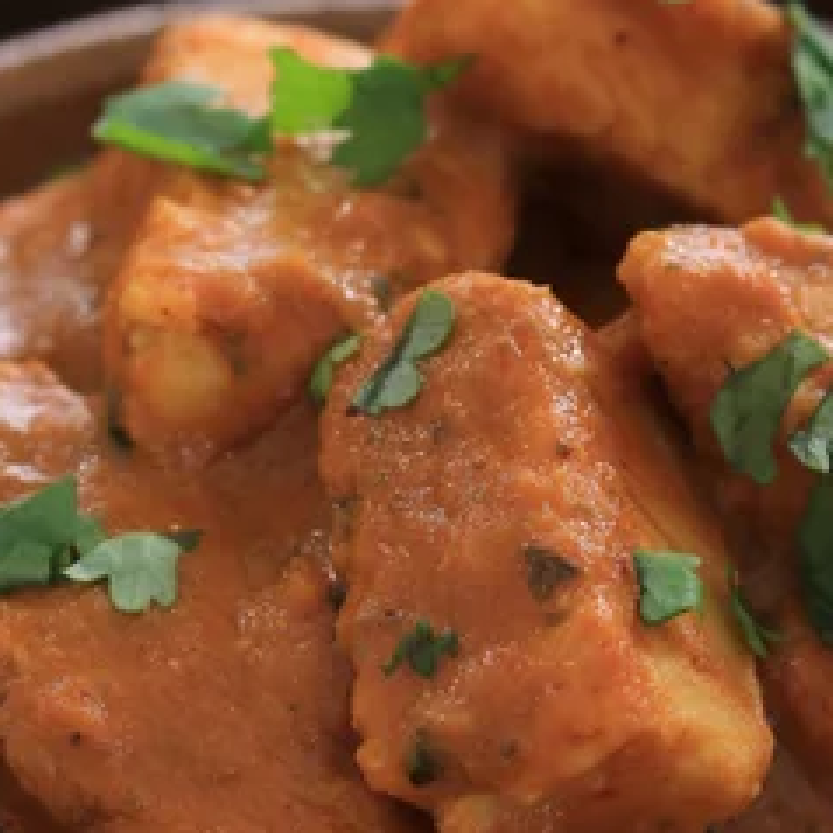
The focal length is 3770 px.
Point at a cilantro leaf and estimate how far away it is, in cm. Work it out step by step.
Pixel: (358, 106)
Opposite edges: (274, 99), (428, 120)
Span in pixels = √((428 − 274)² + (120 − 99)²) = 155 px
Actual span ≈ 1.4 cm
Distance = focal length × actual span ÷ span in pixels = 3770 × 1.4 ÷ 155 = 34.1 cm
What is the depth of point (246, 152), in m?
0.340
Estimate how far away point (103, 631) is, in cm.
31.3
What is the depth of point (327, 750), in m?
0.309
